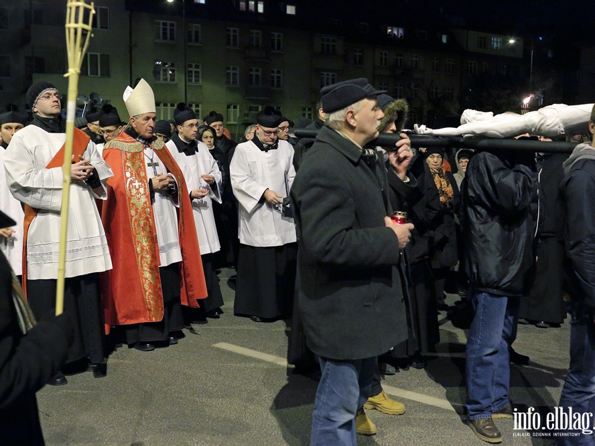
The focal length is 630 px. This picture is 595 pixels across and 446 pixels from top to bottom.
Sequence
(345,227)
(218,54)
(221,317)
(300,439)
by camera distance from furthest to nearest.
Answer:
(218,54), (221,317), (300,439), (345,227)

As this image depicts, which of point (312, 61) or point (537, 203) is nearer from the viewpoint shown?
point (537, 203)

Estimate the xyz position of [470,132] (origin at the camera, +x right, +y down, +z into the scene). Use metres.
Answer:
(0.97, -0.51, 3.57)

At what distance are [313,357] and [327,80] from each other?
443 inches

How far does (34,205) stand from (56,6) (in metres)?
8.60

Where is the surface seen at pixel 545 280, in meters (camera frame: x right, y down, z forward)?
(2.47, 0.58, 6.34)

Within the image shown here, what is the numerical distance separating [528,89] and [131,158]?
30.0ft

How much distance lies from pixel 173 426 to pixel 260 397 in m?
0.71

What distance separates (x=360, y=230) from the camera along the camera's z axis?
2.78 meters

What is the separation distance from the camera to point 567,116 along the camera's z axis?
3540 millimetres

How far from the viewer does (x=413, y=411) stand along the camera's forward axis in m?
4.26

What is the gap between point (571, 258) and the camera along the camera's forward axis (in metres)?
3.28

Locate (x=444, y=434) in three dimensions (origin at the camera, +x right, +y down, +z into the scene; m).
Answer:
(0.90, 1.30, 3.89)

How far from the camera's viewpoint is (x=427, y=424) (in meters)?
4.04

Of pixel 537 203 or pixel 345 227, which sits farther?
pixel 537 203

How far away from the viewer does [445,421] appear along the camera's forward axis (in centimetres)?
409

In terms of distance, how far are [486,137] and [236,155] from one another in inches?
148

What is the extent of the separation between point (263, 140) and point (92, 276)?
264cm

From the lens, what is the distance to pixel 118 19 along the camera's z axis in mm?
13710

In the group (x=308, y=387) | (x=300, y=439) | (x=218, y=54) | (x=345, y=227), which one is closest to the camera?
(x=345, y=227)

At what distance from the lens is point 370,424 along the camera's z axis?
390 cm

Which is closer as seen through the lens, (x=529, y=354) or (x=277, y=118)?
(x=529, y=354)

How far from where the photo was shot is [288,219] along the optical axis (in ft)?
22.6
